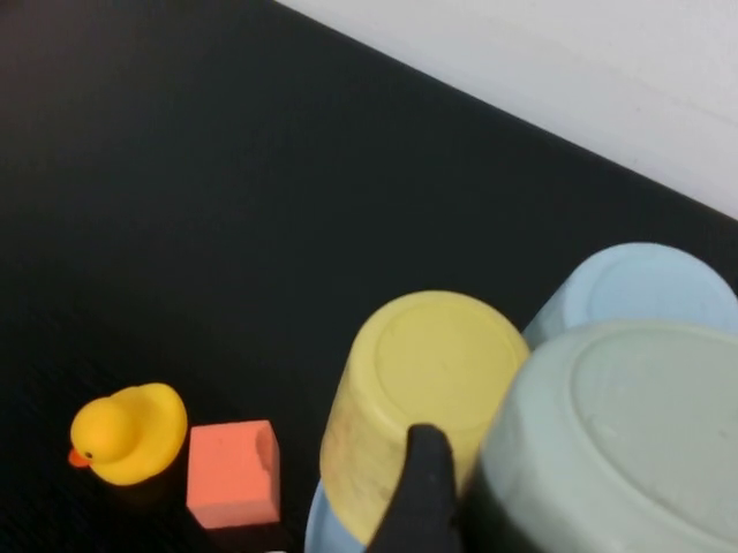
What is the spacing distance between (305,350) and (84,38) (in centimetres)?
30.6

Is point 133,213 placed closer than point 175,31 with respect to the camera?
Yes

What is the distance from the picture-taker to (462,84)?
1.586 feet

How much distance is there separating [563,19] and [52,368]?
13.68 inches

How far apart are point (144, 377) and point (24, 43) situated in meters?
0.292

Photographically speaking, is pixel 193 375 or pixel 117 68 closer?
pixel 193 375

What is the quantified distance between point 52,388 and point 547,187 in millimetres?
302

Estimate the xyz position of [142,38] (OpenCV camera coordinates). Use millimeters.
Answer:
(-156, -178, 505)

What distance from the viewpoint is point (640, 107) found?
16.48 inches

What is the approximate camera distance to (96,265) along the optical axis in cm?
39.5

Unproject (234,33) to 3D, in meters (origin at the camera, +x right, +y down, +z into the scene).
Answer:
(-0.090, -0.182, 0.505)

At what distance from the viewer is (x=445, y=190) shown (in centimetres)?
42.3

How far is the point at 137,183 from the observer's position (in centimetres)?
42.4

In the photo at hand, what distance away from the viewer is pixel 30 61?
0.490 meters

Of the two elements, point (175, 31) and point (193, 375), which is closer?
point (193, 375)

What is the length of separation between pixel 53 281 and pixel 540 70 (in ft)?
1.043

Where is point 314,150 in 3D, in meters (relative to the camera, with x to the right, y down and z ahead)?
(-0.029, -0.086, 0.440)

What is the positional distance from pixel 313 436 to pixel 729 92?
29.1 cm

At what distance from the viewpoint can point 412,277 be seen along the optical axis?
390 mm

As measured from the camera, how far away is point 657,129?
42.1cm

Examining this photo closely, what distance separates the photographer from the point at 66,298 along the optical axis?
38.7 cm
